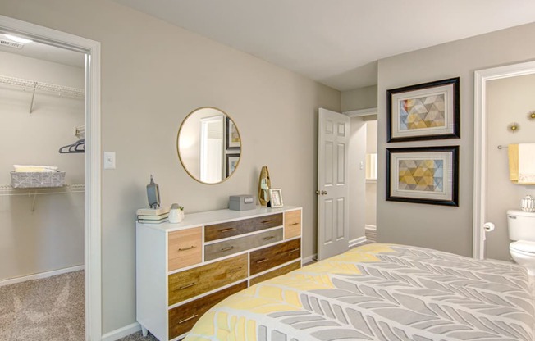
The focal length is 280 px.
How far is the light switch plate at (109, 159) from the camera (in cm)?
203.9
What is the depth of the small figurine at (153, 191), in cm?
206.8
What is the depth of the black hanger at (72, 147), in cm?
333.4
